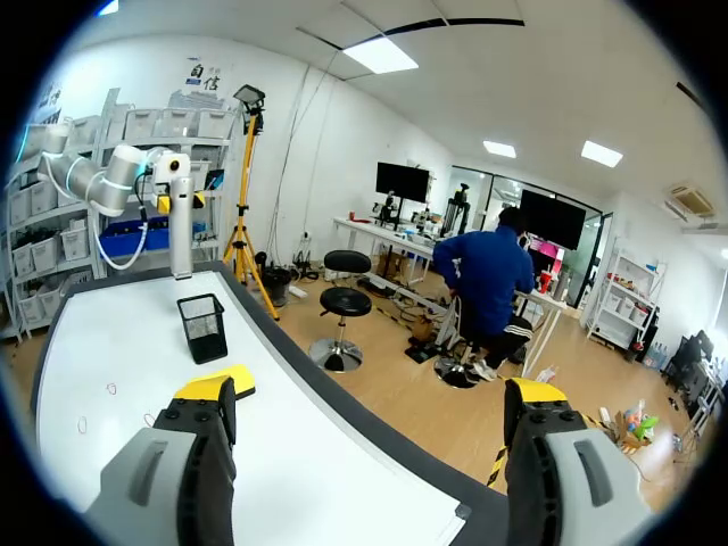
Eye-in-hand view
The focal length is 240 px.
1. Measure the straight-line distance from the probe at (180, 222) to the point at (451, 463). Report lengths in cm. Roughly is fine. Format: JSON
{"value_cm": 142}
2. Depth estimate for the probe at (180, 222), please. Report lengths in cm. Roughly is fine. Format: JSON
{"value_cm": 31}
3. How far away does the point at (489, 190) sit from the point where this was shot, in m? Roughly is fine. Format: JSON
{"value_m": 5.01}
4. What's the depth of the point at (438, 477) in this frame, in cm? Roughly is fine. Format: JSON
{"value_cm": 23}
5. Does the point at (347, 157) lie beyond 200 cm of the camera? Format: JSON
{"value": true}
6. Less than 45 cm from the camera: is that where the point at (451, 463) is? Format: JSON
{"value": false}
